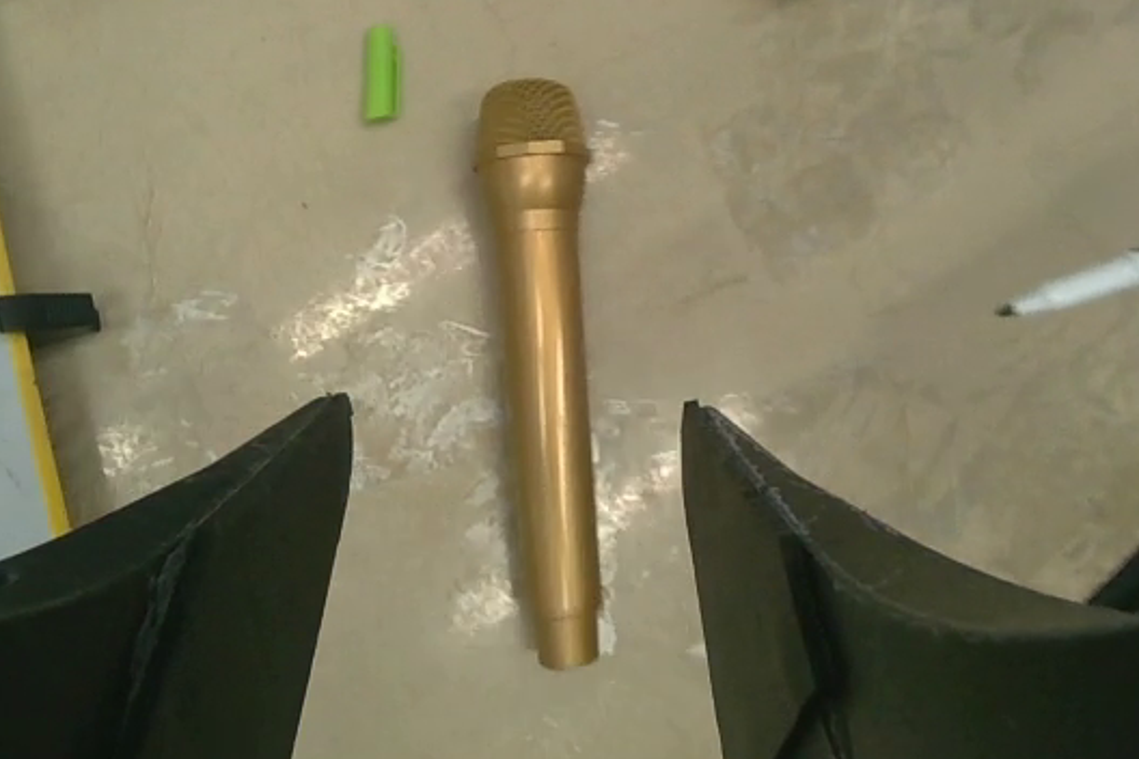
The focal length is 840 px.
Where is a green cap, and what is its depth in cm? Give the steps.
Location: (380, 72)
Edges: (381, 26), (381, 121)
Size in the image = 121 - 26 = 95 px
Physical size ≈ 4.2 cm
Depth = focal length × physical size / size in the image = 840 × 4.2 / 95 = 37.1 cm
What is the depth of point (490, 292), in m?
0.364
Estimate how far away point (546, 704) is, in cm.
34.4
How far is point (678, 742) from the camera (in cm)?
35.4
